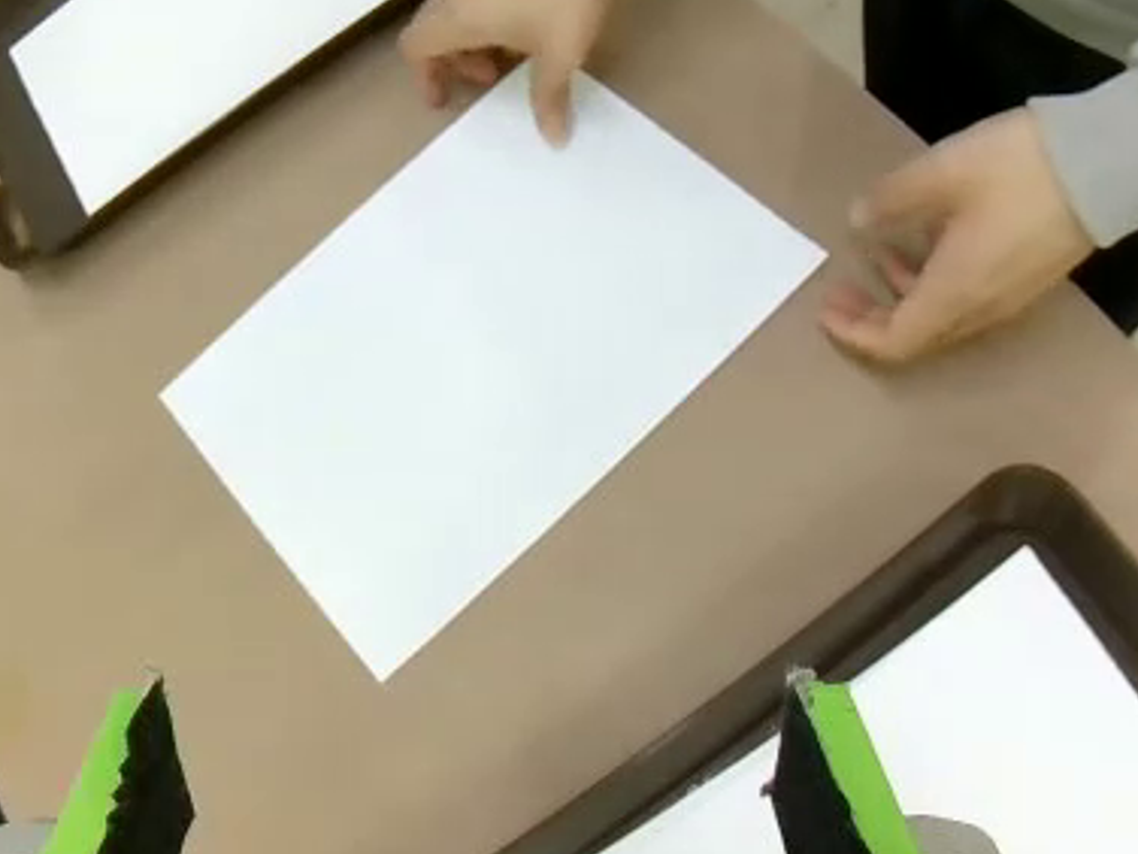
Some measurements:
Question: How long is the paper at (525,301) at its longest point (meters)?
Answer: about 0.293 m

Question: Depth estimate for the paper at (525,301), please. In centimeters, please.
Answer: about 54.6 cm

